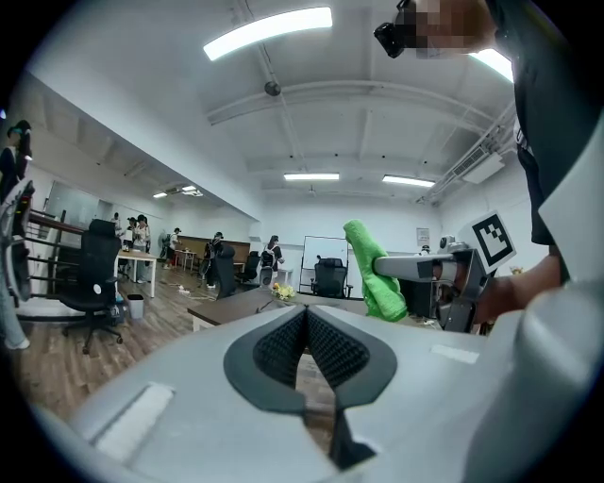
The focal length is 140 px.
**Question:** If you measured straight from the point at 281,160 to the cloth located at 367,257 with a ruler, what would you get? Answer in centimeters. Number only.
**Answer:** 365.0

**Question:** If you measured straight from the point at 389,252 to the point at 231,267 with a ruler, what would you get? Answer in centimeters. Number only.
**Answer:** 381.8

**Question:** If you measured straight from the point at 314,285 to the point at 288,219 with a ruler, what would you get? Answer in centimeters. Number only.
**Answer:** 260.4

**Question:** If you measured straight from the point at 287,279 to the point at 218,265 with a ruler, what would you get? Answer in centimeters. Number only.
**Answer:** 284.7

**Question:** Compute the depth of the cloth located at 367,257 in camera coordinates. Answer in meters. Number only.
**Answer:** 0.184

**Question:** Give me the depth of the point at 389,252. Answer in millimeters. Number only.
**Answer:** 3621

